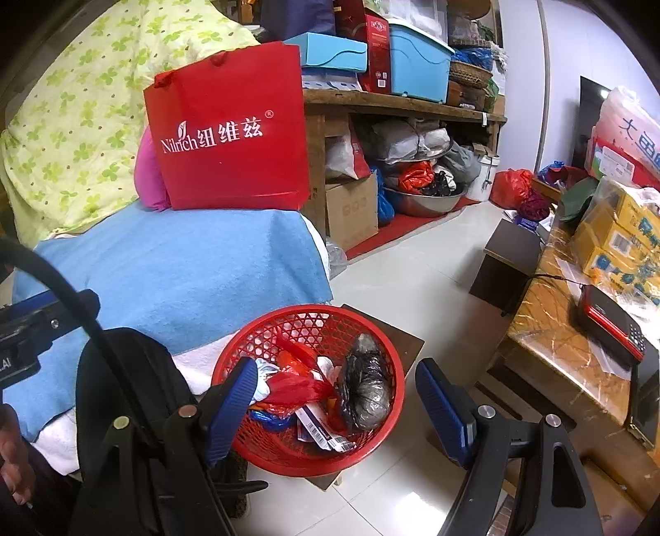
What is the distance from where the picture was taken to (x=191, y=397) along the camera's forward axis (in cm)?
26.0

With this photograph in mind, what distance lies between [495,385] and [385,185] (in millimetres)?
1174

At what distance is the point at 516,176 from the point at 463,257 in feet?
3.383

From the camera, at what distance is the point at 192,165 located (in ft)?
1.339

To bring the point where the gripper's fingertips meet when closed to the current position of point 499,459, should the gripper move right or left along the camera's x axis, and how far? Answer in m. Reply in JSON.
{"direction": "right", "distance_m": 0.046}

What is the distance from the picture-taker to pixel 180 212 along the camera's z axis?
514mm

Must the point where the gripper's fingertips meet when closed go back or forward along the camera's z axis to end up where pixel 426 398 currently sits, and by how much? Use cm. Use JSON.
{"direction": "back", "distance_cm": 3.7}

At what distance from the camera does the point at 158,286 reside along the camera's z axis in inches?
12.83

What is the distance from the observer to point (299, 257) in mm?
425

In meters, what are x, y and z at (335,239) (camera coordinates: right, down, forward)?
(0.005, -0.204, 1.008)

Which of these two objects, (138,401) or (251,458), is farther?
(251,458)

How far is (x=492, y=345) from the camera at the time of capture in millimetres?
707

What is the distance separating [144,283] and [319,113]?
62.5cm

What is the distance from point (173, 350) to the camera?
0.295 meters

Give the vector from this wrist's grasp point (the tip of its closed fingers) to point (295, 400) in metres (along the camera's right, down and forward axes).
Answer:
(-0.049, 0.103, 0.170)

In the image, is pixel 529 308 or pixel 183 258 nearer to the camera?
pixel 529 308

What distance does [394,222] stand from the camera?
1.267 metres

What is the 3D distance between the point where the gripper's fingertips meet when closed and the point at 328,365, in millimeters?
282

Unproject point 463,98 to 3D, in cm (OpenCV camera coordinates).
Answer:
(75.9, -112.3, 101.0)

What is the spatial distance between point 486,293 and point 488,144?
1477 mm

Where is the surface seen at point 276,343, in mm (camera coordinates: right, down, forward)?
(-90, 83, 384)

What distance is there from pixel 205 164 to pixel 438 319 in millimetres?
809

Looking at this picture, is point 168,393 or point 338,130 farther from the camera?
point 338,130

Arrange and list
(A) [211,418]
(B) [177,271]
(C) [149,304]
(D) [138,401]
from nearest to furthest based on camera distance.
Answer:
(A) [211,418], (D) [138,401], (C) [149,304], (B) [177,271]

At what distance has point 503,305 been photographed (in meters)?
0.790

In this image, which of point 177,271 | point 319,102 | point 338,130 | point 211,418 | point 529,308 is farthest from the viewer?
point 338,130

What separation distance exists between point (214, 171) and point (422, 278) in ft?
2.702
